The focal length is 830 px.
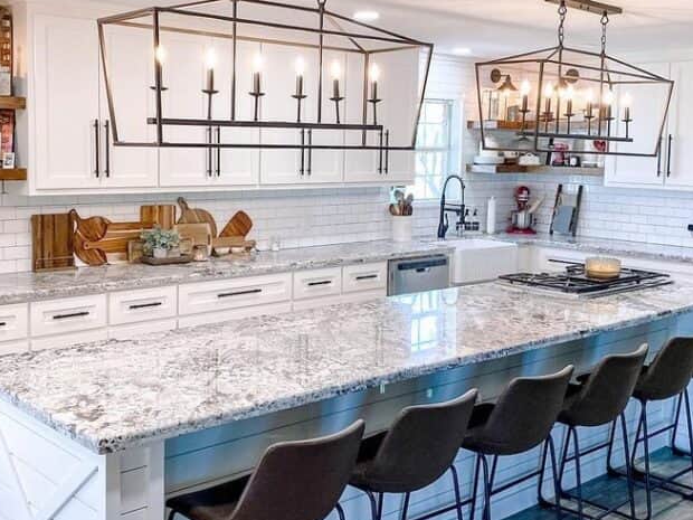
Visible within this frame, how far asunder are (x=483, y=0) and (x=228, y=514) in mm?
2930

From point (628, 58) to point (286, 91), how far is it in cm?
276

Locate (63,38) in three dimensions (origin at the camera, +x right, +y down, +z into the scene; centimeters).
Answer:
(-151, -118, 433)

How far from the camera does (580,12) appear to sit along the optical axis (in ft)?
14.8

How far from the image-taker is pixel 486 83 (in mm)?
6972

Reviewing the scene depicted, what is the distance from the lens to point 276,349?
9.65ft

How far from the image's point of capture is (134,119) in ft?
15.3

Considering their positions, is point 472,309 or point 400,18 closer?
point 472,309

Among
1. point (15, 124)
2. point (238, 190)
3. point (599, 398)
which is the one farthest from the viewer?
point (238, 190)

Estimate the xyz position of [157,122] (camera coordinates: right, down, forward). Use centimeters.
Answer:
(-62, -45, 267)

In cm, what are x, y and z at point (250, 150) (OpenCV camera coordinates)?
(-61, -70, 525)

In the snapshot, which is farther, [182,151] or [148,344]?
[182,151]

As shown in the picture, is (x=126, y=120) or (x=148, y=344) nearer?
(x=148, y=344)

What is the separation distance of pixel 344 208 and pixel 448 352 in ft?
10.9

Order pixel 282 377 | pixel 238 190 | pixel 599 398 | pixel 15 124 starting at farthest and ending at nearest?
1. pixel 238 190
2. pixel 15 124
3. pixel 599 398
4. pixel 282 377

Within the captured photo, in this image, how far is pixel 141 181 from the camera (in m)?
4.77

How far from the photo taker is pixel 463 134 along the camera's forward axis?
6891mm

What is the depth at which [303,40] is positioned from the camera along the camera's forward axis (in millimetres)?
5234

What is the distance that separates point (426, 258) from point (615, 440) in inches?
75.6

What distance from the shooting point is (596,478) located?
431cm

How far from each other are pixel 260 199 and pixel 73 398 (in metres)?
3.44

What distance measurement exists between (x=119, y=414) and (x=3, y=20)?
2.95m

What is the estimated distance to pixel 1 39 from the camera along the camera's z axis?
14.0ft
